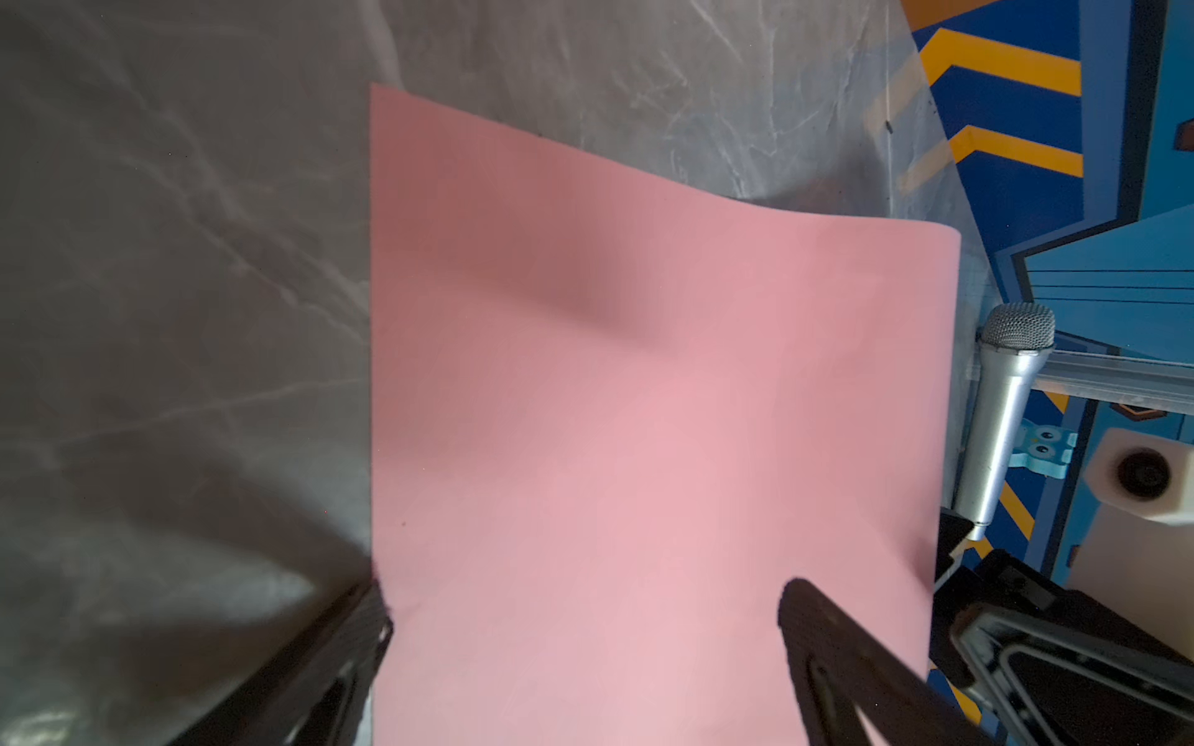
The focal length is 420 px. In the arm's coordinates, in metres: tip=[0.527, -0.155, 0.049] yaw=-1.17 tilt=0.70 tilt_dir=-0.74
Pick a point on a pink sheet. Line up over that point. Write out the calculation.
Pink sheet: pixel (661, 363)
Going straight down, the gripper lands at: (522, 541)
Error right in the picture ≈ 0.051 m
Error up in the picture ≈ 0.041 m
Picture right, in the arm's axes = (cos(yaw), sin(yaw)) = (cos(-1.17), sin(-1.17)) = (0.390, -0.921)
Picture up, in the arm's axes = (-sin(yaw), cos(yaw)) = (0.921, 0.390)
Move = error right · picture right + error up · picture up = 0.051 · (0.390, -0.921) + 0.041 · (0.921, 0.390) = (0.058, -0.031) m
Goal = tip + move = (0.527, -0.155) + (0.058, -0.031) = (0.585, -0.186) m
Length of the move = √(0.058² + (-0.031)²) = 0.066 m
Lined up to begin with (within 0.02 m)? 0.066 ≥ 0.02, so no
